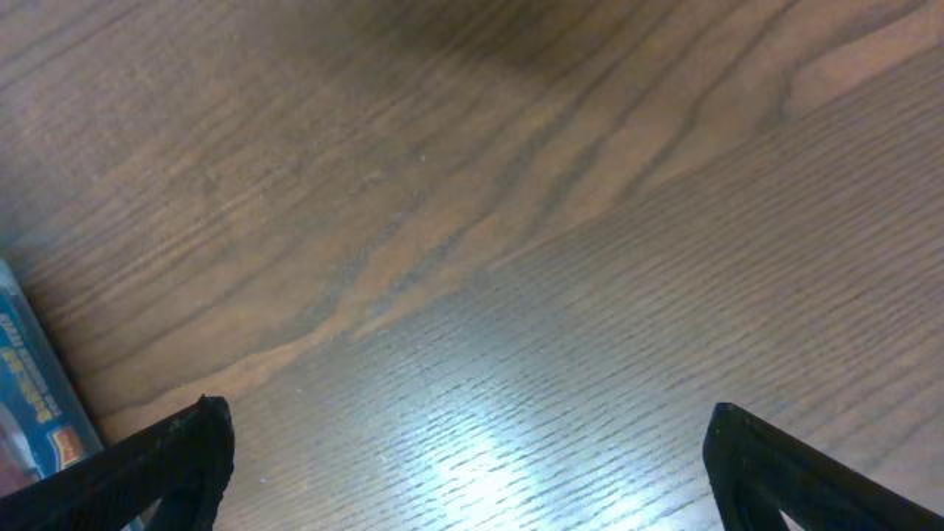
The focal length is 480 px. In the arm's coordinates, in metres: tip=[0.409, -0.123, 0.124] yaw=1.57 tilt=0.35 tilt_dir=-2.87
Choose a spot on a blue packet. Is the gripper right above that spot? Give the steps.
Blue packet: pixel (47, 432)
Spot straight below the gripper: (496, 311)
Offset right in the picture ≈ -0.222 m
Offset up in the picture ≈ -0.064 m
Picture right, in the arm's axes = (cos(yaw), sin(yaw)) = (cos(1.57), sin(1.57)) = (0.001, 1.000)
Picture up, in the arm's axes = (-sin(yaw), cos(yaw)) = (-1.000, 0.001)
Move = offset right × picture right + offset up × picture up = -0.222 × (0.001, 1.000) + (-0.064) × (-1.000, 0.001) = (0.064, -0.222) m
New position = tip + move = (0.409, -0.123) + (0.064, -0.222) = (0.473, -0.345) m
Distance to move = √(0.064² + (-0.222)²) = 0.231 m
Lined up (within 0.02 m)? 0.231 ≥ 0.02, so no
